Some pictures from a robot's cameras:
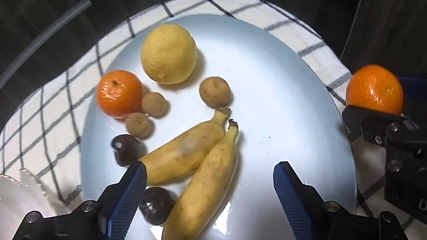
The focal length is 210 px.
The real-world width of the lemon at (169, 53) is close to 5.4 centimeters.
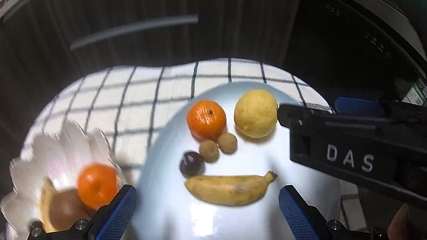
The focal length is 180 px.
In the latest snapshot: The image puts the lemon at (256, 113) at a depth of 19.6 centimeters.
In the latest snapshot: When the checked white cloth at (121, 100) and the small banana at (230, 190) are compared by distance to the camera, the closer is the small banana.
